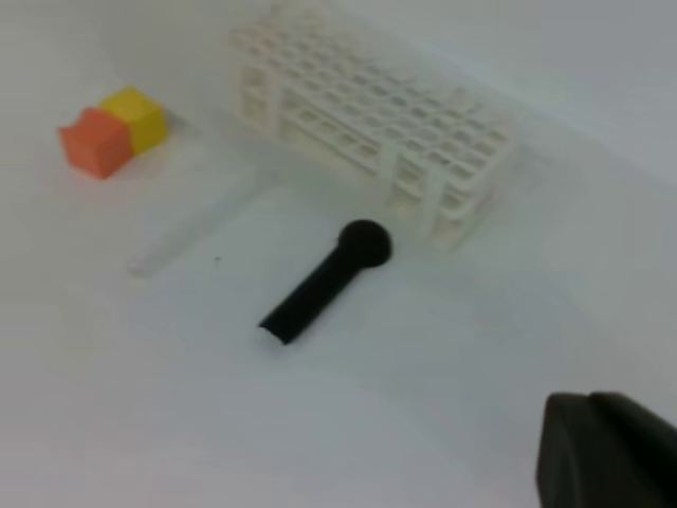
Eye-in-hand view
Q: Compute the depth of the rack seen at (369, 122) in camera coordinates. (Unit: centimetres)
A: 49.1 centimeters
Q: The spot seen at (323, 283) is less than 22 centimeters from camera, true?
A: no
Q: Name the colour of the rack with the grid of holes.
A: White
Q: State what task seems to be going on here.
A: Probably placing tubes in a rack
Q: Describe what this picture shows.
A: A white rack with a grid of holes sits on a pale surface near a black object with a rounded end, a clear tube and two small coloured blocks, with a dark shape at the lower right edge.
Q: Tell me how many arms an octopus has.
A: Eight
